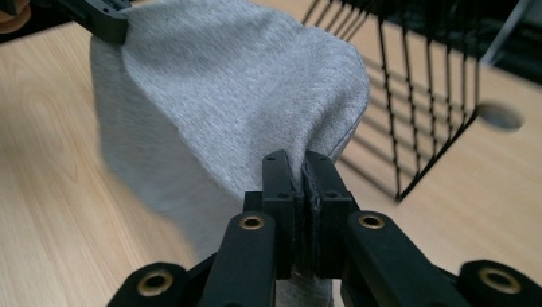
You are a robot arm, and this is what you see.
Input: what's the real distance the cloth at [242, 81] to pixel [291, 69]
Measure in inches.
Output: 1.2 inches
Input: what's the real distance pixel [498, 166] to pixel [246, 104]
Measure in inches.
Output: 10.5 inches
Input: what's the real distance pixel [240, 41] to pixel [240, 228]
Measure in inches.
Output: 6.0 inches
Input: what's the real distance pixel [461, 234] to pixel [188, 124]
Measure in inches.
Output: 9.2 inches
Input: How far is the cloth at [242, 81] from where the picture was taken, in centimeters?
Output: 18.1 centimeters
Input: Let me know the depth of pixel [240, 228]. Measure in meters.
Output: 0.066 meters
